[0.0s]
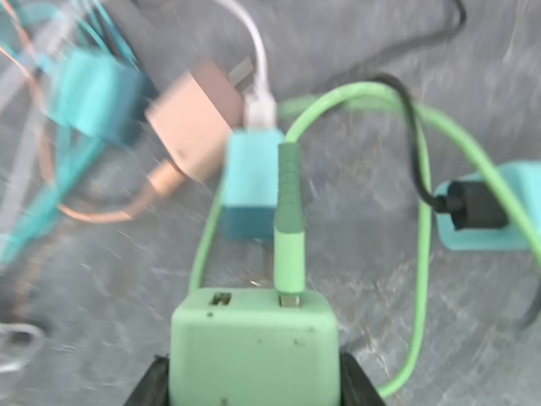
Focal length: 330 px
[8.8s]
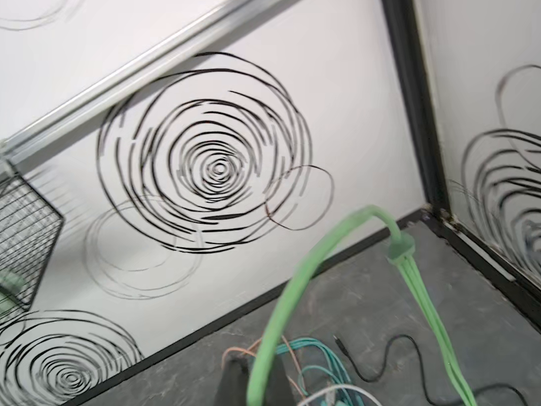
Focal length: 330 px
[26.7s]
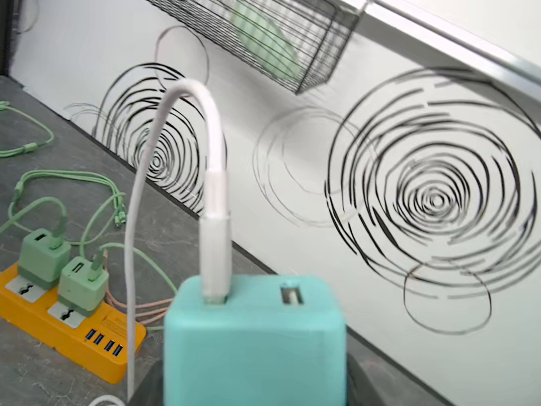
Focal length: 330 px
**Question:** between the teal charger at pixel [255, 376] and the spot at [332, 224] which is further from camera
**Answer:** The spot at [332, 224] sits farther back.

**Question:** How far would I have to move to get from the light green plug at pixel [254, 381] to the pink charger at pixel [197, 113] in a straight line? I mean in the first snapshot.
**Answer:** It comes to 0.122m.

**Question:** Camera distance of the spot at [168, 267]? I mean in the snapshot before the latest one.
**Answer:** The depth is 0.587m.

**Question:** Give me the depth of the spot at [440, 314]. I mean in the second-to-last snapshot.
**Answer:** About 0.466m from the camera.

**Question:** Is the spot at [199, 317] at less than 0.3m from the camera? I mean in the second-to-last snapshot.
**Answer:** no

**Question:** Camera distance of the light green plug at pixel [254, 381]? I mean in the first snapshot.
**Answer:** Roughly 0.076m.

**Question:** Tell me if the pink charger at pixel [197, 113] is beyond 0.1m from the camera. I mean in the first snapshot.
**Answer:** yes

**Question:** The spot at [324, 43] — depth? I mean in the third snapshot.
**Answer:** It's 0.468m away.

